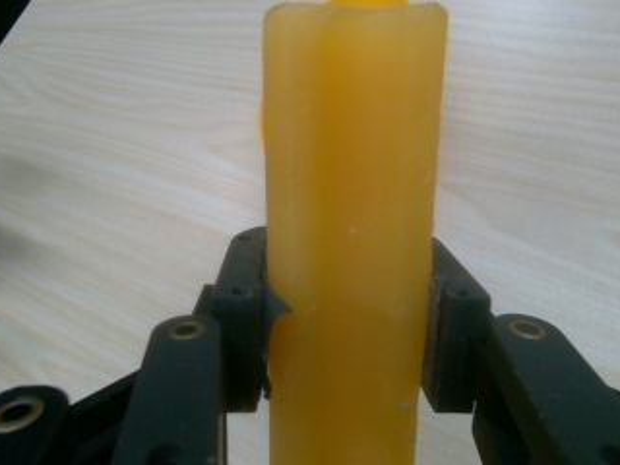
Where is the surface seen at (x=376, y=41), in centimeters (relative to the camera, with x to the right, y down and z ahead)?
(1.0, -3.0, 6.7)

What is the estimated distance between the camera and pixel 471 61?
0.256m

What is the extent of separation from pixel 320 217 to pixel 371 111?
0.020 meters

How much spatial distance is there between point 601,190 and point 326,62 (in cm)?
20.9

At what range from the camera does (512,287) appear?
214mm

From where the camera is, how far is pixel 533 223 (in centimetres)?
22.1

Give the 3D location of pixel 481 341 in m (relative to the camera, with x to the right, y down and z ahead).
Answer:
(0.031, 0.020, 0.077)

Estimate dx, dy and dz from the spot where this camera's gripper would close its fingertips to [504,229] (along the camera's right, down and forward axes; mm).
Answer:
(97, -10, 111)

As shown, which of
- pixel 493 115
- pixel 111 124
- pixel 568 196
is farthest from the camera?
pixel 111 124

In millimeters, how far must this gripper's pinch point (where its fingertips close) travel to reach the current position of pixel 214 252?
158

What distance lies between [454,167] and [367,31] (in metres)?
0.187

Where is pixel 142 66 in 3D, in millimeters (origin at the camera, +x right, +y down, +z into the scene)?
(-129, -128, 317)

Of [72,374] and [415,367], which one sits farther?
[72,374]

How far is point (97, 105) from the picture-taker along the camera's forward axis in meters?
0.316

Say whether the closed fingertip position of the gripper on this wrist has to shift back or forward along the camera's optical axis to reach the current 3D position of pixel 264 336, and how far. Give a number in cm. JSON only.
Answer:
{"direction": "back", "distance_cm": 3.1}

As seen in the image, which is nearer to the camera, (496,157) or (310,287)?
(310,287)

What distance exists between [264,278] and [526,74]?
0.231 meters

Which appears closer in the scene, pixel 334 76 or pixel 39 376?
pixel 334 76

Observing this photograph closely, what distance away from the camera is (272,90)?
74 mm

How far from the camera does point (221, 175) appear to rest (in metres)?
0.272

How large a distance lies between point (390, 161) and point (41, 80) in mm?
376

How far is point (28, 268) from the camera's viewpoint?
0.285 meters

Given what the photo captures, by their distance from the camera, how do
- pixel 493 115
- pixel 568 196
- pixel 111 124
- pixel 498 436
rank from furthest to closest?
pixel 111 124 → pixel 493 115 → pixel 568 196 → pixel 498 436

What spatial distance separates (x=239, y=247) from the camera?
9.7 cm

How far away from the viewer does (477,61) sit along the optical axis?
25.6 centimetres

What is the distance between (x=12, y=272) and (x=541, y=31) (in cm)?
37.8

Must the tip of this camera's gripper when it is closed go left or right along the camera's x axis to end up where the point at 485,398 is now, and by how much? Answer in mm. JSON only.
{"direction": "right", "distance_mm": 27}
